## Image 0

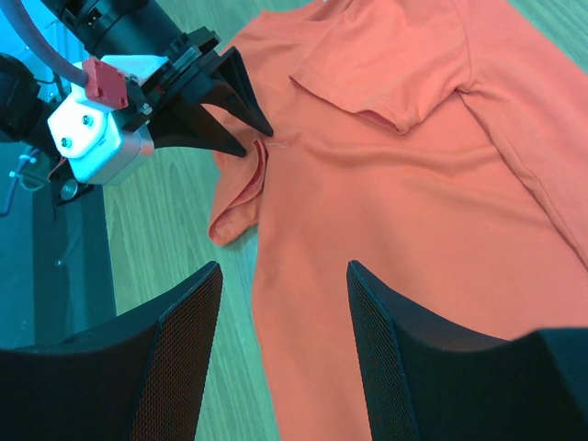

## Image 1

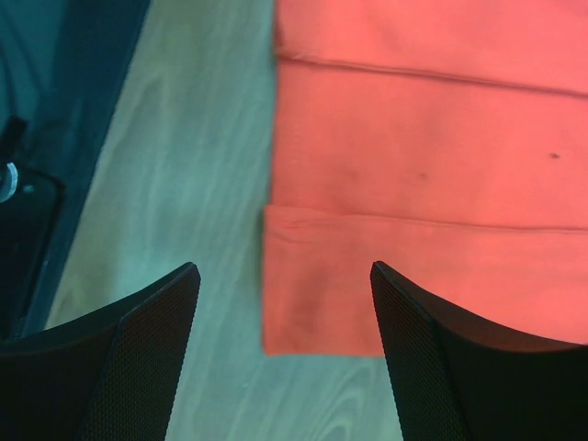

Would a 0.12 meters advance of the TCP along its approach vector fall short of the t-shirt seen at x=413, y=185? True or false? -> False
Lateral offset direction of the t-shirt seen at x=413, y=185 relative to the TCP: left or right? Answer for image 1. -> Easy: right.
